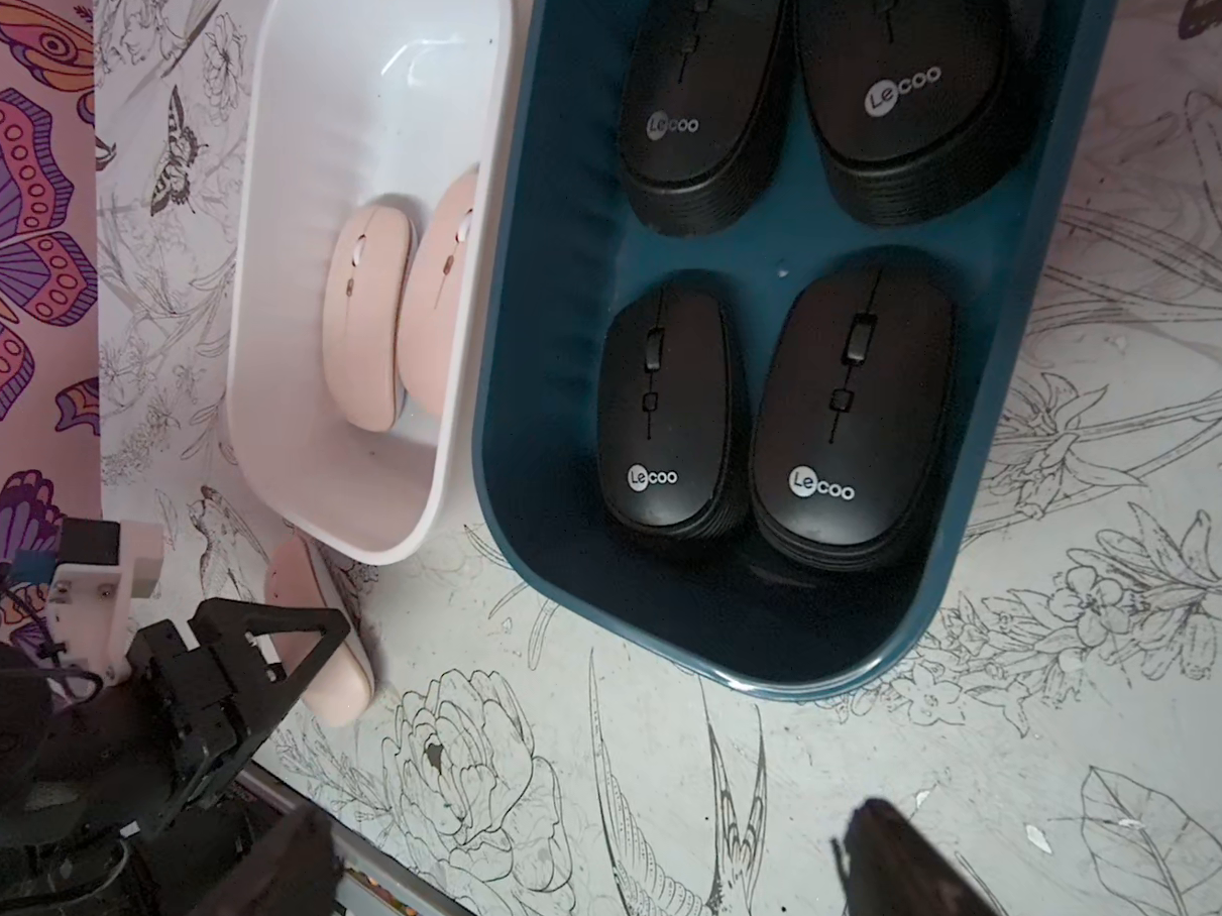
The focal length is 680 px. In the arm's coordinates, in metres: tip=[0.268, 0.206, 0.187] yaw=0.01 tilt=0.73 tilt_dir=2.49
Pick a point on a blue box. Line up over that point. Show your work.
Blue box: at (769, 626)
Spot straight below the gripper: (847, 627)
Error right in the image ≈ -0.027 m
Error up in the image ≈ -0.007 m
Image right, in the arm's axes = (cos(yaw), sin(yaw)) = (cos(0.01), sin(0.01)) = (1.000, 0.010)
Image up, in the arm's axes = (-sin(yaw), cos(yaw)) = (-0.010, 1.000)
Move = error right * image right + error up * image up = -0.027 * (1.000, 0.010) + (-0.007) * (-0.010, 1.000) = (-0.027, -0.007) m
New position = tip + move = (0.268, 0.206) + (-0.027, -0.007) = (0.241, 0.199) m
Distance to move = sqrt((-0.027)^2 + (-0.007)^2) = 0.028 m
Lined up to begin with (within 0.02 m)? 0.028 >= 0.02, so no
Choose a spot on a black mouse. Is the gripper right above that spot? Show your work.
Black mouse: at (708, 80)
Spot straight below the gripper: (847, 627)
Error right in the image ≈ -0.051 m
Error up in the image ≈ 0.167 m
Image right, in the arm's axes = (cos(yaw), sin(yaw)) = (cos(0.01), sin(0.01)) = (1.000, 0.010)
Image up, in the arm's axes = (-sin(yaw), cos(yaw)) = (-0.010, 1.000)
Move = error right * image right + error up * image up = -0.051 * (1.000, 0.010) + 0.167 * (-0.010, 1.000) = (-0.053, 0.166) m
New position = tip + move = (0.268, 0.206) + (-0.053, 0.166) = (0.215, 0.372) m
Distance to move = sqrt((-0.053)^2 + 0.166^2) = 0.174 m
Lined up (within 0.02 m)? 0.174 >= 0.02, so no
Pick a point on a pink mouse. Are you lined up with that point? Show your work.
Pink mouse: at (372, 244)
Spot straight below the gripper: (847, 627)
Error right in the image ≈ -0.249 m
Error up in the image ≈ 0.144 m
Image right, in the arm's axes = (cos(yaw), sin(yaw)) = (cos(0.01), sin(0.01)) = (1.000, 0.010)
Image up, in the arm's axes = (-sin(yaw), cos(yaw)) = (-0.010, 1.000)
Move = error right * image right + error up * image up = -0.249 * (1.000, 0.010) + 0.144 * (-0.010, 1.000) = (-0.250, 0.142) m
New position = tip + move = (0.268, 0.206) + (-0.250, 0.142) = (0.018, 0.348) m
Distance to move = sqrt((-0.250)^2 + 0.142^2) = 0.288 m
Lined up (within 0.02 m)? 0.288 >= 0.02, so no
